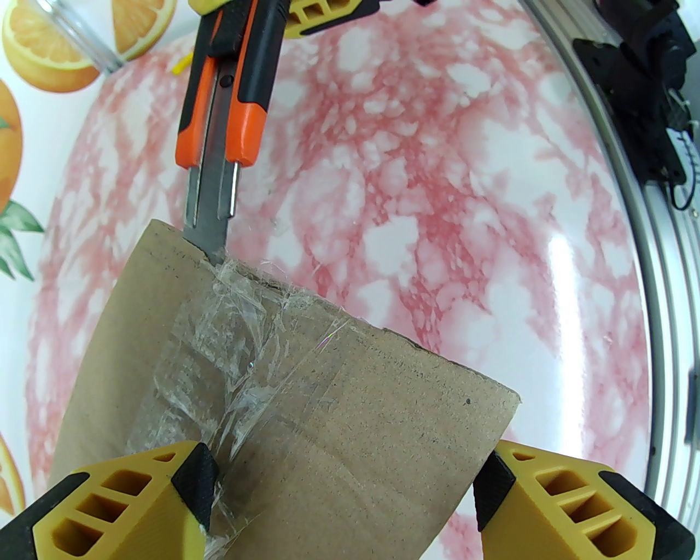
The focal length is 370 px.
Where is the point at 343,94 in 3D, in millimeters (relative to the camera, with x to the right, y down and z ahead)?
(2, -181, 323)

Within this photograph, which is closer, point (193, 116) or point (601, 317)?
point (193, 116)

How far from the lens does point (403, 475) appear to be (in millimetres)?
79

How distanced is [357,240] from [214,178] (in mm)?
172

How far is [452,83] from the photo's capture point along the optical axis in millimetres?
299

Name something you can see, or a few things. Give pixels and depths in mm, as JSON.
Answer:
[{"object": "orange-and-black utility knife", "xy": [224, 98], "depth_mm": 112}, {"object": "express box", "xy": [338, 416], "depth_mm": 88}]

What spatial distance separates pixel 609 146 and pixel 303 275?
0.976ft

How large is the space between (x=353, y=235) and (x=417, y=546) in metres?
0.231

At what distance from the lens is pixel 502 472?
73 millimetres

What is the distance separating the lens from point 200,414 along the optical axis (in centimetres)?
9.9

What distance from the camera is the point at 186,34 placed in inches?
19.46

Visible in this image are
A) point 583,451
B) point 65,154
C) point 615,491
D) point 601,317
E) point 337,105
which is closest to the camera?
point 615,491

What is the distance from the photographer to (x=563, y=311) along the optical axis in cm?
22.4

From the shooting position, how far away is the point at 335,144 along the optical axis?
1.008ft

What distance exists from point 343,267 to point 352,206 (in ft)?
0.166

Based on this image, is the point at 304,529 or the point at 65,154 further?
the point at 65,154

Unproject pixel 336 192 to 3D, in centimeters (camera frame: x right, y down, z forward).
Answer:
(-0.4, -7.2, 29.3)

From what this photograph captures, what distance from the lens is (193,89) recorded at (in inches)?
4.35
